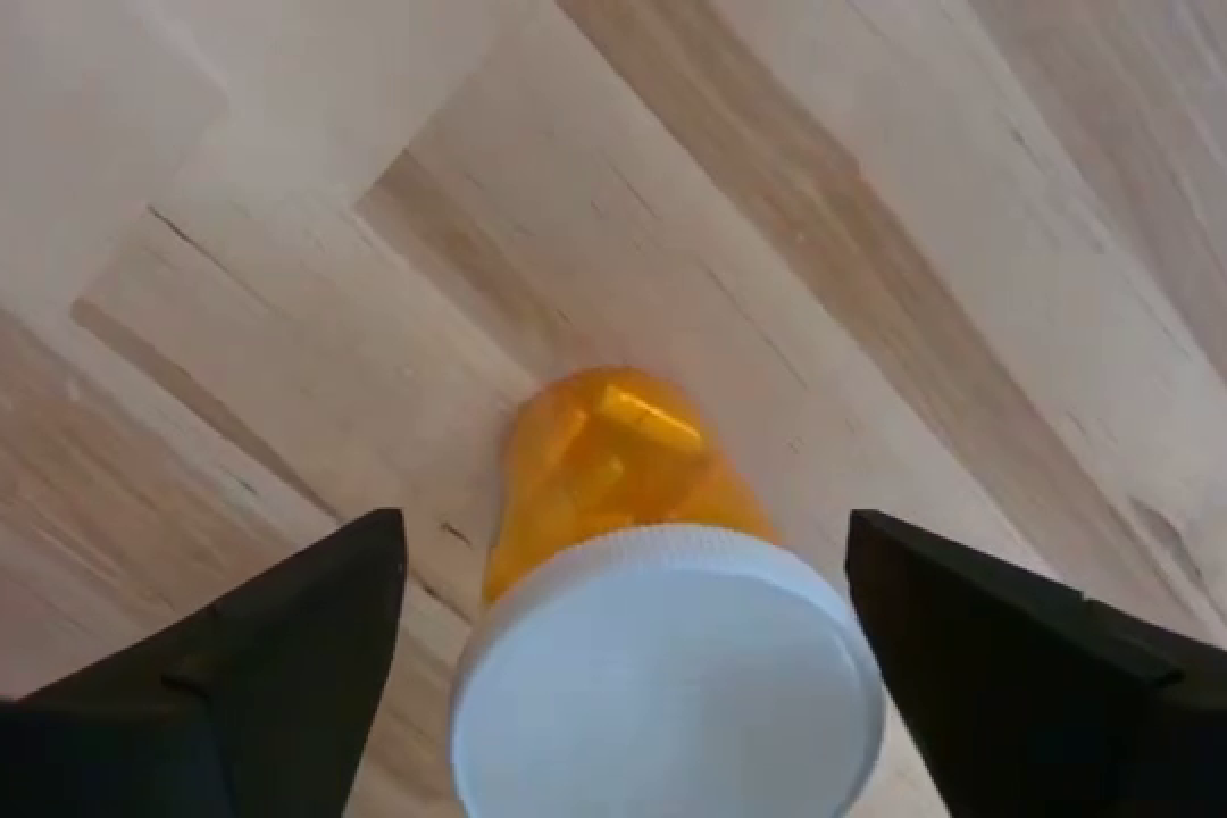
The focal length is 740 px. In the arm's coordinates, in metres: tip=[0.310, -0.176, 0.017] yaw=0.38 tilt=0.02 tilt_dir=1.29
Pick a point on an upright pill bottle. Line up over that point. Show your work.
Upright pill bottle: pixel (637, 603)
Going straight down, the gripper lands at: (639, 535)
Offset right in the picture ≈ -0.005 m
Offset up in the picture ≈ 0.014 m (measured in the arm's xy plane; from this camera angle, the point appears below the landing spot)
Picture right, in the arm's axes = (cos(yaw), sin(yaw)) = (cos(0.38), sin(0.38)) = (0.929, 0.371)
Picture up, in the arm's axes = (-sin(yaw), cos(yaw)) = (-0.371, 0.929)
Move = offset right × picture right + offset up × picture up = -0.005 × (0.929, 0.371) + 0.014 × (-0.371, 0.929) = (-0.010, 0.011) m
New position = tip + move = (0.310, -0.176) + (-0.010, 0.011) = (0.300, -0.165) m
Distance to move = √((-0.010)² + 0.011²) = 0.015 m
Lined up to begin with (within 0.02 m)? 0.015 < 0.02, so yes
